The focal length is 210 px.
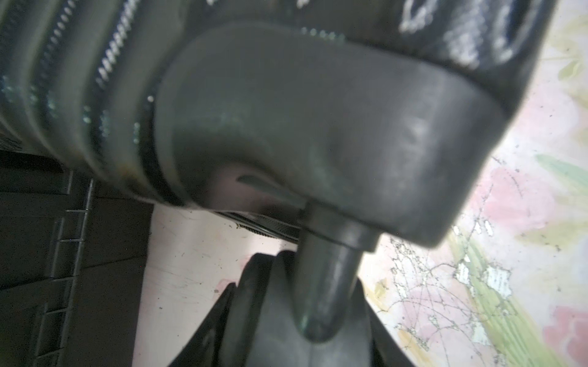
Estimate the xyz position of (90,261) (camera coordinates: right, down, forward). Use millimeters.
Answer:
(-198, 76, 203)

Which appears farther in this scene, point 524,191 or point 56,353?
point 524,191

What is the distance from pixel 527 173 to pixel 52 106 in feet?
1.140

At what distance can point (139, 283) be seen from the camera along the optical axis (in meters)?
0.278

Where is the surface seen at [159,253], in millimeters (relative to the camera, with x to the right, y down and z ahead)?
(-187, 99, 292)

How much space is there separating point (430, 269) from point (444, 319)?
0.046 m

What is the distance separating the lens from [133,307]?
0.270 m

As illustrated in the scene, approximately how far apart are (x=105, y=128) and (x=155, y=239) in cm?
29.7

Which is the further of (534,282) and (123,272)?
(123,272)

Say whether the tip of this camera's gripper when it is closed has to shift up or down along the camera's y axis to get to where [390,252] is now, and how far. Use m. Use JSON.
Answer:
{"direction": "down", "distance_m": 0.025}

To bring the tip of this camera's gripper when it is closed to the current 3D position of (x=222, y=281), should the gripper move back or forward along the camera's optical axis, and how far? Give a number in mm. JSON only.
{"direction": "forward", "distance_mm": 172}

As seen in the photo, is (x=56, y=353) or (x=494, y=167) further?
(x=494, y=167)

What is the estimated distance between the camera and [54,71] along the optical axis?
2.06 inches

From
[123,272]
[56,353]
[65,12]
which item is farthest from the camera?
[123,272]

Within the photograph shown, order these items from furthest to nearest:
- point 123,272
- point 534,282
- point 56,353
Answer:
1. point 123,272
2. point 534,282
3. point 56,353

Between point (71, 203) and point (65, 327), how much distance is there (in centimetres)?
10.3

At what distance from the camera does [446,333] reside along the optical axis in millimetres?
209

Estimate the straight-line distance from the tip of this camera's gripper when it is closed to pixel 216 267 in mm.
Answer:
210

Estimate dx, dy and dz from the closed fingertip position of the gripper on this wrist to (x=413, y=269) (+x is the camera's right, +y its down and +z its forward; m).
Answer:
(0.132, 0.041, 0.127)

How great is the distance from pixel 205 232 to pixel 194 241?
2.0 centimetres

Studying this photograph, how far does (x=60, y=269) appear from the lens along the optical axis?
0.177m

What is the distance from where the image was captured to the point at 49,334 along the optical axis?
172mm

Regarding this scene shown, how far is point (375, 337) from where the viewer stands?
64mm

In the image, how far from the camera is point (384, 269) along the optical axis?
8.99 inches

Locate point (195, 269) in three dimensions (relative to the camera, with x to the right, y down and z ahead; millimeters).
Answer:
(-129, 113, 278)

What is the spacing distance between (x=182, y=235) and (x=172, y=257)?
0.031 metres

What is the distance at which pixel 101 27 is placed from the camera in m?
0.051
